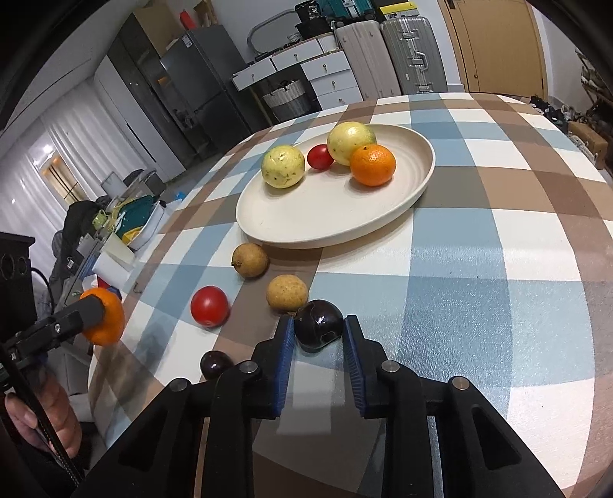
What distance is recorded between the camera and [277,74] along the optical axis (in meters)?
1.642

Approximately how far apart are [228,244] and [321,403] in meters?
0.188

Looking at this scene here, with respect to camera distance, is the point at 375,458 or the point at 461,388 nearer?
the point at 461,388

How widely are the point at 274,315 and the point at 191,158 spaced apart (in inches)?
124.28

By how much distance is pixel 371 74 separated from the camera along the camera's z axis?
4.061 ft

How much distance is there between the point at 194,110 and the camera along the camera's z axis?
68.46 inches

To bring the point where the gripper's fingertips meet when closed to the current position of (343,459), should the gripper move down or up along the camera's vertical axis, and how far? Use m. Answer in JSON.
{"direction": "down", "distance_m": 0.061}

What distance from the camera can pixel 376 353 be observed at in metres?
0.090

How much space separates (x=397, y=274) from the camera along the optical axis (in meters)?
0.144

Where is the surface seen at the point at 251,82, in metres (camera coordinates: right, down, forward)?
(-0.546, -1.509, 1.445)

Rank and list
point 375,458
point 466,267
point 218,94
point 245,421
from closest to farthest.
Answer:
1. point 245,421
2. point 375,458
3. point 466,267
4. point 218,94

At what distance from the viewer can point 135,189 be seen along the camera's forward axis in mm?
1011

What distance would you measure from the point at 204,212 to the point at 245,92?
2.098 m

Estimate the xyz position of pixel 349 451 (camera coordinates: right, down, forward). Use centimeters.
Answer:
(1.6, 9.3, 9.1)

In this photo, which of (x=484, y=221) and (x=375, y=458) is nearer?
(x=375, y=458)

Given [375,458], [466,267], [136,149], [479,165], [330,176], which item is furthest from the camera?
[136,149]

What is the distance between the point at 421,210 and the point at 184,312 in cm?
23.4

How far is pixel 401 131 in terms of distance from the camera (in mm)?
213

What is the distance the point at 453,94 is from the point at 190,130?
2.784 metres

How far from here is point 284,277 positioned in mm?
147

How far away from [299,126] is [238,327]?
0.422 meters

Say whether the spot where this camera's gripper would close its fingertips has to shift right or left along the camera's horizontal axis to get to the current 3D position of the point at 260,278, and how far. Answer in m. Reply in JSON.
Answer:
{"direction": "left", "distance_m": 0.048}

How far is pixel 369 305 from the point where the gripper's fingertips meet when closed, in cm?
3.4

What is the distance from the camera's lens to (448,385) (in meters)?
0.067

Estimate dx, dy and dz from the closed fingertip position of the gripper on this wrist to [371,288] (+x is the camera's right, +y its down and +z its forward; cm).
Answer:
(3.2, -2.2, 1.6)

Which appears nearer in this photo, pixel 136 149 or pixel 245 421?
pixel 245 421

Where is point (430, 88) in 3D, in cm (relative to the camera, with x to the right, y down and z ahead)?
(78.1, -123.5, 115.2)
